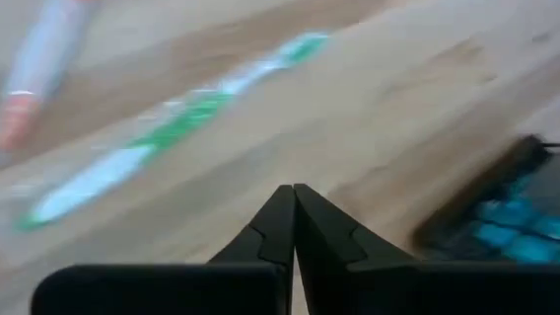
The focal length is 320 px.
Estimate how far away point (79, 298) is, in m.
0.035
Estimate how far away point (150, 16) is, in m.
0.166
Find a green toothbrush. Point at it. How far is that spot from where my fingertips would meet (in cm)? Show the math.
Where the fingertips would meet: at (295, 196), depth ≈ 11.0 cm
Green toothbrush: at (113, 168), depth ≈ 15.9 cm
Forward = object depth − fingertip depth = 15.9 − 11.0 = 4.9 cm
Right of the fingertips ≈ -8.6 cm
Down from the fingertips ≈ -0.5 cm
Distance = √(forward² + right² + down²) = √(4.9² + (-8.6)² + (-0.5)²) = 9.9 cm
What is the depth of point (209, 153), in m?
0.180
